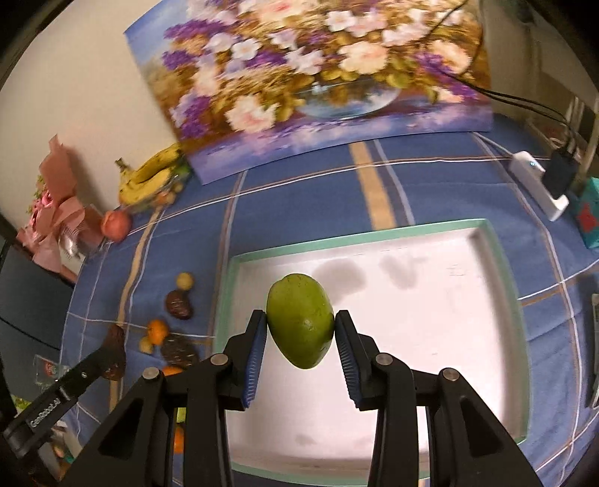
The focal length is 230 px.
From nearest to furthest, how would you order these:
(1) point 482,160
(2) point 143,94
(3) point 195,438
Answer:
1. (3) point 195,438
2. (1) point 482,160
3. (2) point 143,94

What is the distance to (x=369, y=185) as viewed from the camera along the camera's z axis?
0.909ft

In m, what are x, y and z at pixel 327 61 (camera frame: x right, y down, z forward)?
(0.042, -0.285, 0.242)

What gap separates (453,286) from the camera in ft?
0.62

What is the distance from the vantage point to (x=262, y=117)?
12.47 inches

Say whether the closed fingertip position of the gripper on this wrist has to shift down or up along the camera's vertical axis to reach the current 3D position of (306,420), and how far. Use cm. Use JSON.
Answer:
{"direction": "down", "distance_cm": 11.3}

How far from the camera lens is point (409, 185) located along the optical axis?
25.8cm

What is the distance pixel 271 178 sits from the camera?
1.154 feet

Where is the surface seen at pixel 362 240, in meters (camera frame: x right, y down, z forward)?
(0.065, -0.017, 0.224)

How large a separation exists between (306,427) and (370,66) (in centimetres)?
45.4

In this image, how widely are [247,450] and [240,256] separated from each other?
214mm

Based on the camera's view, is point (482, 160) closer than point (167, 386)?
No

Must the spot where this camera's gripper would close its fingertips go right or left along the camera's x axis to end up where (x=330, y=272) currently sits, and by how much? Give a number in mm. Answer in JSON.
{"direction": "right", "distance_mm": 33}

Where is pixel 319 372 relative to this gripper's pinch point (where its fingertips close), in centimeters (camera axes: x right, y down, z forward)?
(1.8, 6.9, 6.3)

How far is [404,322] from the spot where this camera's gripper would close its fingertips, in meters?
0.12

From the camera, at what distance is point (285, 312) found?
0.10 metres

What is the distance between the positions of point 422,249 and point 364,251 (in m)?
0.06

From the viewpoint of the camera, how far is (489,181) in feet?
0.74

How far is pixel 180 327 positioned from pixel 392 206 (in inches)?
12.11

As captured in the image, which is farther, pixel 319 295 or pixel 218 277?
pixel 218 277

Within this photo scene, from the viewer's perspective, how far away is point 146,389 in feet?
0.18

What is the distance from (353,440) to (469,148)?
426 mm

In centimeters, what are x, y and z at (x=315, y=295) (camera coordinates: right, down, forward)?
(0.8, 1.8, 10.9)

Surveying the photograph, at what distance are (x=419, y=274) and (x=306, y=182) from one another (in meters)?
0.20

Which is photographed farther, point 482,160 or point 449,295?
point 482,160

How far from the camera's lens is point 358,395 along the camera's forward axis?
0.07m

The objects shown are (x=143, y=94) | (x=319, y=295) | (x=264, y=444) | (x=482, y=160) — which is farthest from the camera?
(x=143, y=94)
